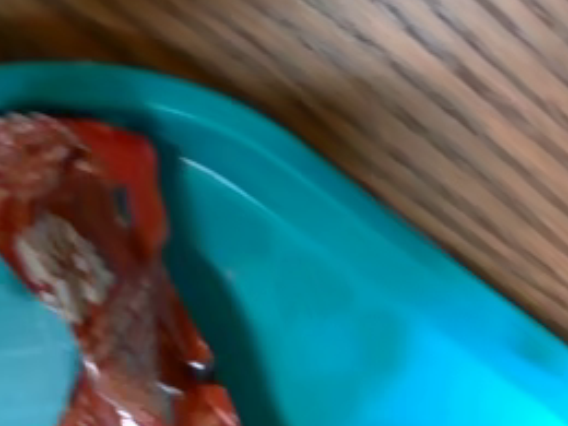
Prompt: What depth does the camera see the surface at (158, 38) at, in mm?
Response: Approx. 98 millimeters

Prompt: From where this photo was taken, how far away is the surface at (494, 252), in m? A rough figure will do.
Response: Approx. 0.12 meters

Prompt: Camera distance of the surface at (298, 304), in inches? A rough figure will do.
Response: Approx. 5 inches

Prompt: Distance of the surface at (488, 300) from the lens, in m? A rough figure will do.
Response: Approx. 0.11 meters

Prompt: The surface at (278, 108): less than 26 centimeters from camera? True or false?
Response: True

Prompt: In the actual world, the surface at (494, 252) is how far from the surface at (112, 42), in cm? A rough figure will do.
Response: Approx. 7 centimeters

